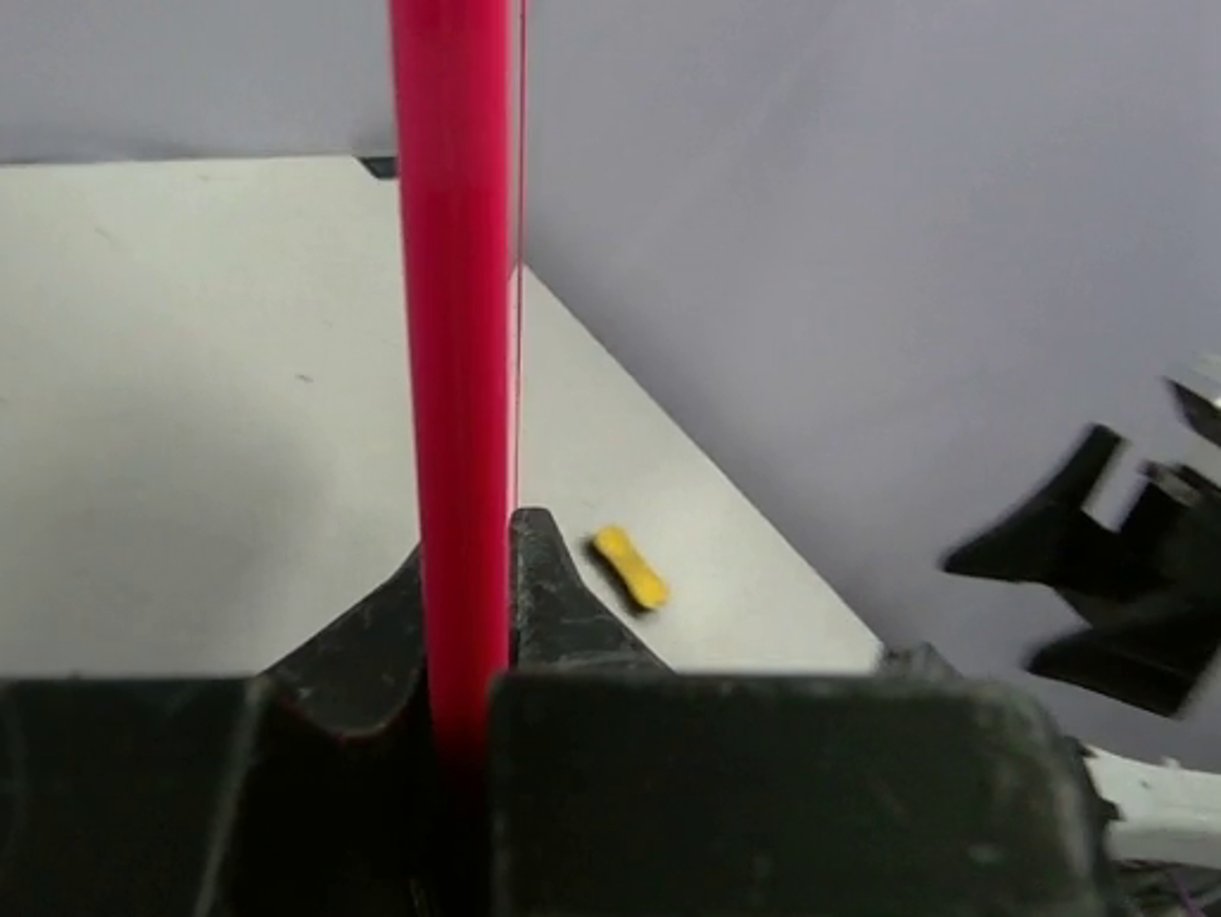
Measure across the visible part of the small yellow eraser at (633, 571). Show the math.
True span ~ 7.3 cm
Opposite edges: (601, 529), (660, 606)
Span in the image = sqrt((660 - 601)**2 + (606 - 529)**2) = 97 px
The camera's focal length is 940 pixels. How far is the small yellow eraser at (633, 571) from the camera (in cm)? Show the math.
Distance = focal length * true span / span in the image = 940 * 7.3 / 97 = 70.7 cm
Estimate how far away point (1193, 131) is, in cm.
74.4
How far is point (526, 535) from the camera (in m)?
0.13
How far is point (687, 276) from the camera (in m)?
0.97
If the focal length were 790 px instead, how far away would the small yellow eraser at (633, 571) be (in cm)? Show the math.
Distance = focal length * true span / span in the image = 790 * 7.3 / 97 = 59.5 cm
